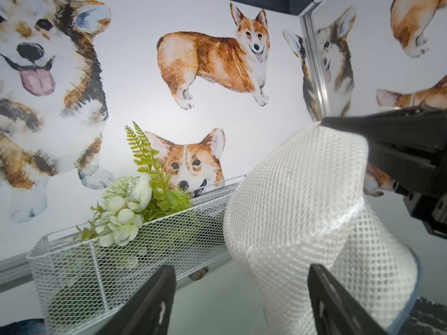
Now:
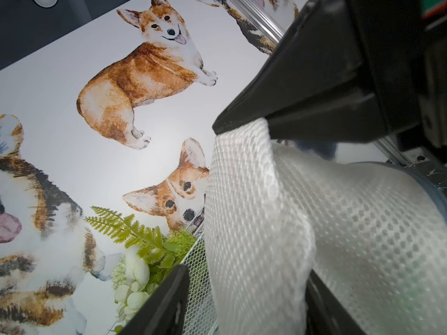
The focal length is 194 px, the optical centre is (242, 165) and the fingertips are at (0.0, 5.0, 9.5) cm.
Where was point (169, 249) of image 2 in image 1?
[168, 198]
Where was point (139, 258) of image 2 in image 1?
[149, 186]
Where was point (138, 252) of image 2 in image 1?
[149, 181]
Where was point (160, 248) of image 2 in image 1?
[164, 191]
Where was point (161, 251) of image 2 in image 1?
[163, 194]
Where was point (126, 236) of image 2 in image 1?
[144, 163]
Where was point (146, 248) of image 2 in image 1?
[156, 183]
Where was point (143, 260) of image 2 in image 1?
[151, 190]
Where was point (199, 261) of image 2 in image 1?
[182, 225]
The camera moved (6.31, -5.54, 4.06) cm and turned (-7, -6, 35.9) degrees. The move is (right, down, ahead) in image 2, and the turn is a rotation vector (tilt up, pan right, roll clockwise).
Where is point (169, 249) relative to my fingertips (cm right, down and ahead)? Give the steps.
Match in image 1: (168, 198)
Lens distortion: small
Without the rotation = (168, 198) rotated by (7, 6, -35.9) degrees = (215, 204)
Shift in x = 215 - 169 = 46 px
Pixels from centre = 215 - 242 = -27 px
Depth = (focal length * move right - pixels from centre * move ahead) / shift = (194 * 6.31 - (-27) * 4.06) / 46 = (1224.14 - (-109.62)) / 46 = 1333.76 / 46 = 29.0 cm
Right of the camera ~ -10.9 cm
Down from the camera ~ 11.8 cm
From the fingertips = (right, down, depth) - fingertips = (-10.9, 11.8, 29.0) - (0.0, 5.0, 9.5) = (-10.9, 6.8, 19.5) cm
Between the fingers? no
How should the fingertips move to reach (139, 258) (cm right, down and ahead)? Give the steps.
Match in image 1: (149, 186)
Lens distortion: small
Without the rotation = (149, 186) rotated by (7, 6, -35.9) degrees = (194, 205)
Shift in x = 194 - 139 = 55 px
Pixels from centre = 194 - 242 = -48 px
Depth = (focal length * move right - pixels from centre * move ahead) / shift = (194 * 6.31 - (-48) * 4.06) / 55 = (1224.14 - (-194.88)) / 55 = 1419.02 / 55 = 25.8 cm
Right of the camera ~ -13.8 cm
Down from the camera ~ 11.6 cm
From the fingertips = (right, down, depth) - fingertips = (-13.8, 11.6, 25.8) - (0.0, 5.0, 9.5) = (-13.8, 6.6, 16.3) cm
Between the fingers? no
